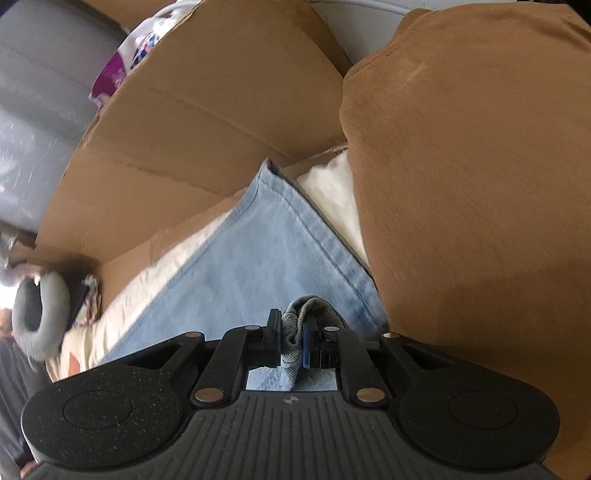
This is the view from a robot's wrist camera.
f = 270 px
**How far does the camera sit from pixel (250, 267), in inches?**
I'd say 9.5 in.

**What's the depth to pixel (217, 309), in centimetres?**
The depth is 25.9 cm.

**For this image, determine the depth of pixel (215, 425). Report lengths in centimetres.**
Around 4.6 cm.

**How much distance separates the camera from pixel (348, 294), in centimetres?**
I'd estimate 18.5 cm.

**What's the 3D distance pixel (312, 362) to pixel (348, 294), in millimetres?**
It's about 97 mm.

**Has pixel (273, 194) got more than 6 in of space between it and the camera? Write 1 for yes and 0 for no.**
1

